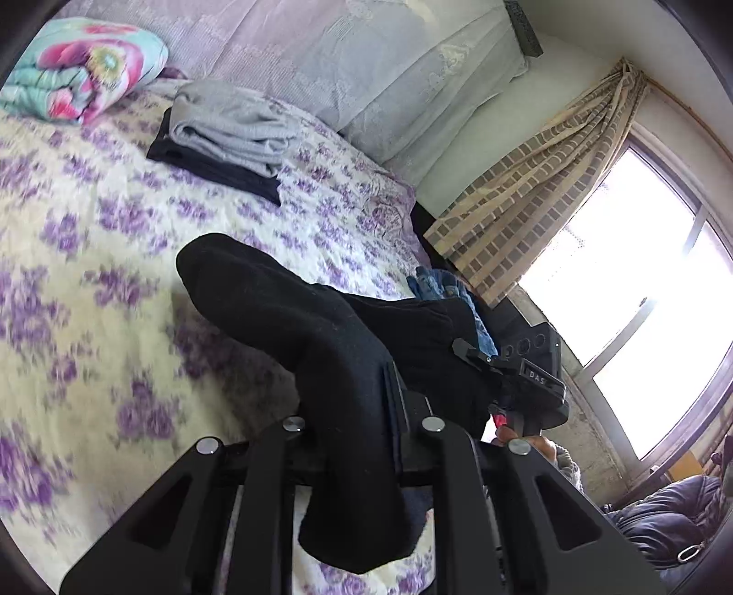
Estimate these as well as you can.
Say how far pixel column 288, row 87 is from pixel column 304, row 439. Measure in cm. Estimated: 83.6 cm.
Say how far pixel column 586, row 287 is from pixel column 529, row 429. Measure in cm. Estimated: 103.2 cm.
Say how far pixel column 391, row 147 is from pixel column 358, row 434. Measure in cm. Estimated: 104.9 cm.
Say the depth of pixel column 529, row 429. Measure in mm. The camera is 249 mm from pixel column 529, row 429.
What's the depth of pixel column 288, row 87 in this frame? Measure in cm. Approximately 59.3 cm.
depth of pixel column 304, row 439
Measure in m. Roughly 0.082 m.
